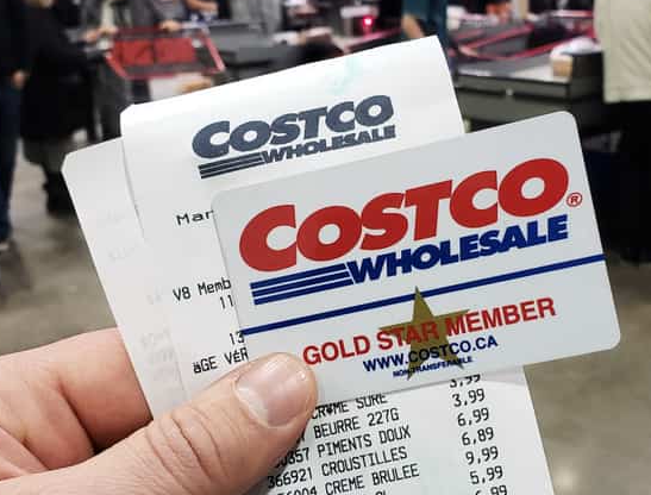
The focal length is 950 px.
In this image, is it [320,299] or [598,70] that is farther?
[598,70]

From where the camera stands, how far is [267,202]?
26.3 inches

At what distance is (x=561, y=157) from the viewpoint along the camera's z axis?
2.17 feet

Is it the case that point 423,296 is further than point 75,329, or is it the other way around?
point 75,329

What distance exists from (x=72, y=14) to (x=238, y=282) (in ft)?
29.1

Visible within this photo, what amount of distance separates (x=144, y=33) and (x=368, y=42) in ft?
4.55

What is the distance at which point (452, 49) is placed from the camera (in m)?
5.38

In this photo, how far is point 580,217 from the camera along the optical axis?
2.18 ft

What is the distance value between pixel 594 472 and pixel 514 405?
2350 millimetres

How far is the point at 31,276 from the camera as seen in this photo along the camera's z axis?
5014 millimetres

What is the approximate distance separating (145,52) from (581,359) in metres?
3.39

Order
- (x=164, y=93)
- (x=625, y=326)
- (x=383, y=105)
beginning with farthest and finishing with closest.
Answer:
(x=164, y=93) → (x=625, y=326) → (x=383, y=105)

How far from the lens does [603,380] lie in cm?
346

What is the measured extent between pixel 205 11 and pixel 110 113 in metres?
2.66

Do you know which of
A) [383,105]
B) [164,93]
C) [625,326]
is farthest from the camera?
[164,93]

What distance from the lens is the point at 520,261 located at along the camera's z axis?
674mm

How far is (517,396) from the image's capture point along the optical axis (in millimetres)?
682

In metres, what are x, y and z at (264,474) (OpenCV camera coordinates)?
(-0.04, 0.17, 0.71)

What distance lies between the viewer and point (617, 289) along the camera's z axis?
437 centimetres

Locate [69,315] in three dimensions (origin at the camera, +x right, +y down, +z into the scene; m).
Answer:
(-1.16, 0.32, 4.45)

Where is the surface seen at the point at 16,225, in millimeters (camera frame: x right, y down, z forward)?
(-1865, -127, 5972)

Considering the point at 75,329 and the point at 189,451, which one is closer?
the point at 189,451

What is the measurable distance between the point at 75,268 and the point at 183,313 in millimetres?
4572
